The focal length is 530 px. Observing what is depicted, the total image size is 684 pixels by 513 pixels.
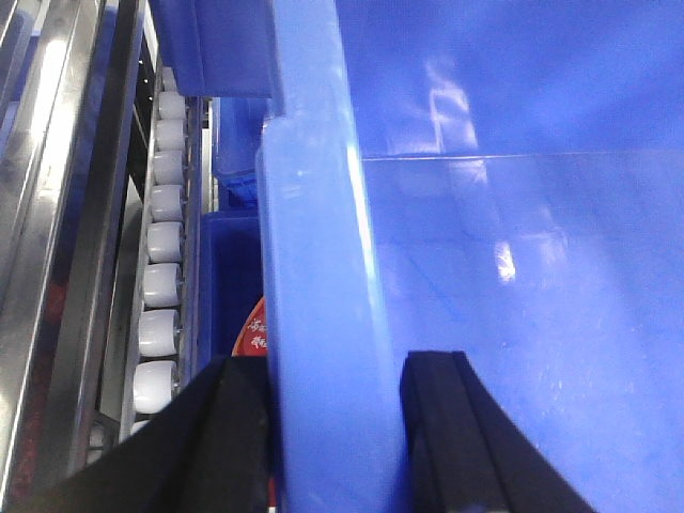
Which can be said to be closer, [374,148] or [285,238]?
[285,238]

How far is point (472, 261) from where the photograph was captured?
1.002 ft

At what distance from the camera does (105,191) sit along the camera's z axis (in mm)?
423

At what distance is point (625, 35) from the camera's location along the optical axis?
25.7 centimetres

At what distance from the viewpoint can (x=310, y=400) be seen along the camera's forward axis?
0.279ft

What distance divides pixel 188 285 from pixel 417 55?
22.8cm

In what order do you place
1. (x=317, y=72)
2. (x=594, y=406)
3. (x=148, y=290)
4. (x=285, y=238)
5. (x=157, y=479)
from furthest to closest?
(x=148, y=290) > (x=594, y=406) > (x=317, y=72) > (x=285, y=238) > (x=157, y=479)

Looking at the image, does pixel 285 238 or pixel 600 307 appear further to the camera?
pixel 600 307

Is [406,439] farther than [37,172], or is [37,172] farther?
[37,172]

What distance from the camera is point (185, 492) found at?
69mm

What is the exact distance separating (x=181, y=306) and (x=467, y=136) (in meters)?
0.225

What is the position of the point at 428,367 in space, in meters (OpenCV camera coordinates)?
(0.018, 0.024, 0.095)

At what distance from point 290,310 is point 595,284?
10.67 inches

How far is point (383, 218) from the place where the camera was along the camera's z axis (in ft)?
1.025

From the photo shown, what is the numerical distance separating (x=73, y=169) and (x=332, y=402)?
0.376 metres

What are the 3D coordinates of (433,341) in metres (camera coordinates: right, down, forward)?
(0.055, 0.057, 0.280)

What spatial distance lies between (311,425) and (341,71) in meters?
0.076

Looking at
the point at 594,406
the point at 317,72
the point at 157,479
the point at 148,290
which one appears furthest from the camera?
the point at 148,290

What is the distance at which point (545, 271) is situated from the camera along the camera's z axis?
30.8 centimetres

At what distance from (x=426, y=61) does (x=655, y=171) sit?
0.189 metres

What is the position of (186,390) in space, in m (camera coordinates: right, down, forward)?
(-0.024, 0.026, 0.089)

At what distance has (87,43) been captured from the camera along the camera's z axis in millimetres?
472

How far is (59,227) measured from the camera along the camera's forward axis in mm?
367
